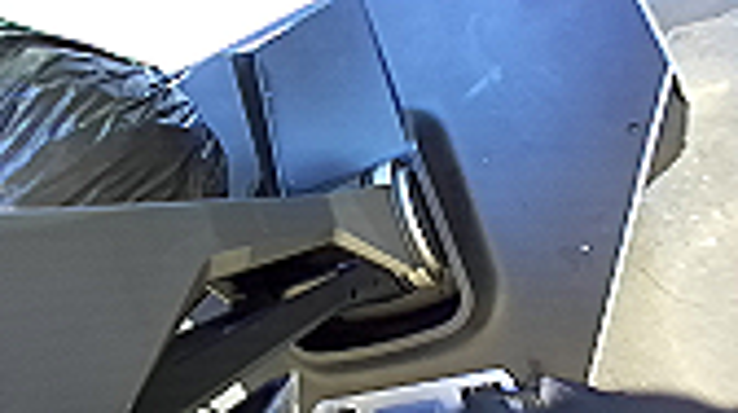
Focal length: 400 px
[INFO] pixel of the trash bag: (98, 125)
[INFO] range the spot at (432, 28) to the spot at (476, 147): 13.9 cm
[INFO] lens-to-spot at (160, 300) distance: 13.2 cm
